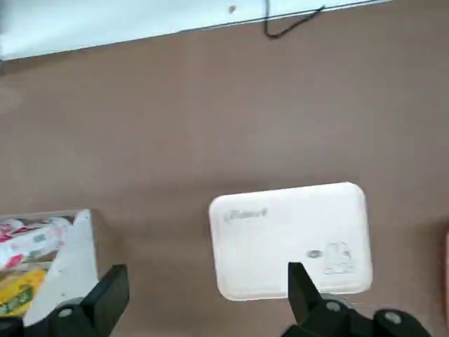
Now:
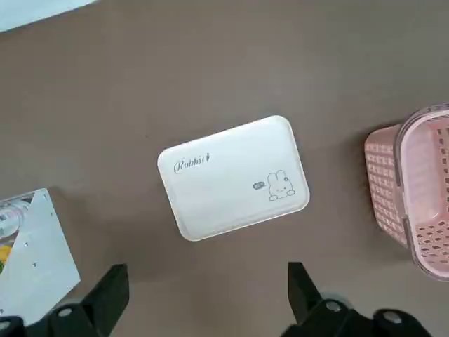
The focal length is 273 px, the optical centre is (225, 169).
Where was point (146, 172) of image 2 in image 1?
[196, 215]
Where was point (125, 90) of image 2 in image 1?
[192, 126]
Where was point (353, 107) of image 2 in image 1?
[439, 189]
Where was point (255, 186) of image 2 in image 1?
[310, 254]
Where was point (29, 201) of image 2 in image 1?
[70, 220]
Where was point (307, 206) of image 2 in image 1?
[367, 291]
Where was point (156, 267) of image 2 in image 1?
[183, 319]
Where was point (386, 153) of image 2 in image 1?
out of view
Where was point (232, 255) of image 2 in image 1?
[270, 325]
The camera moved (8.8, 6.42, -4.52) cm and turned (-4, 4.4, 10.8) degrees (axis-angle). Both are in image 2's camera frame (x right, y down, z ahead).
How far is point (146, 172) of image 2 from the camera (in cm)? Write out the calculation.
Match in image 1: (196, 215)
Lens distortion: small
Corrected for the turn = (196, 215) rotated by (4, -4.4, -10.8) degrees = (182, 203)
Disparity in x = 182 - 146 = 36 px
Pixels from centre = 182 - 225 = -43 px
Depth = (focal length * move right - pixels from centre * move ahead) / disparity = (273 * 8.8 - (-43) * (-4.52)) / 36 = (2402.4 - 194.36) / 36 = 2208.04 / 36 = 61.3 cm
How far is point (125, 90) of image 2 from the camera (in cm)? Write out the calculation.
Match in image 1: (192, 126)
Lens distortion: small
Corrected for the turn = (192, 126) rotated by (4, -4.4, -10.8) degrees = (160, 115)
Disparity in x = 160 - 125 = 35 px
Pixels from centre = 160 - 225 = -65 px
Depth = (focal length * move right - pixels from centre * move ahead) / disparity = (273 * 8.8 - (-65) * (-4.52)) / 35 = (2402.4 - 293.8) / 35 = 2108.6 / 35 = 60.2 cm
